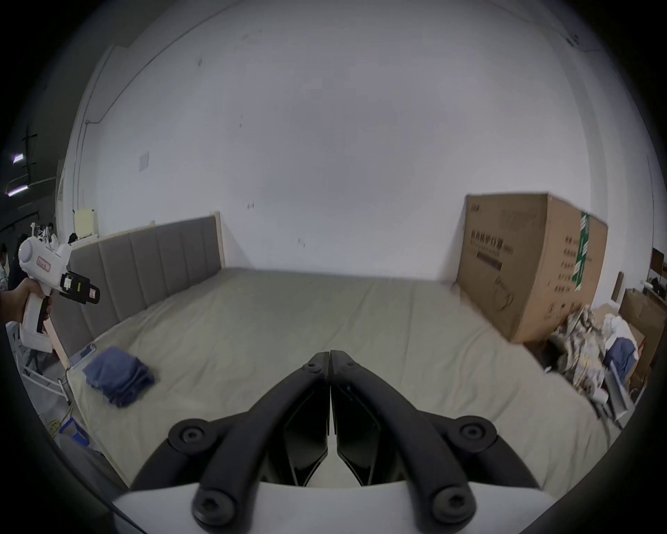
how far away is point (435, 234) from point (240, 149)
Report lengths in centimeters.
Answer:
127.7 centimeters
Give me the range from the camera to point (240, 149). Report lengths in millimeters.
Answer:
1019 millimeters
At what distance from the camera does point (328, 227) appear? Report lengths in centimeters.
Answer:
107.5 centimeters
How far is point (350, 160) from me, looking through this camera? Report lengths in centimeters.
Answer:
94.1 centimeters
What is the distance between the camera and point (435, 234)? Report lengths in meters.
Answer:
0.971 meters
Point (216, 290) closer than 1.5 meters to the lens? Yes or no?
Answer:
yes
